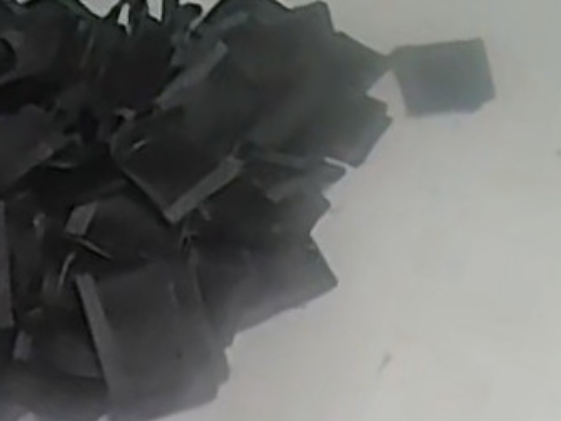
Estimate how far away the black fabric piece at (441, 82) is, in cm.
58.6
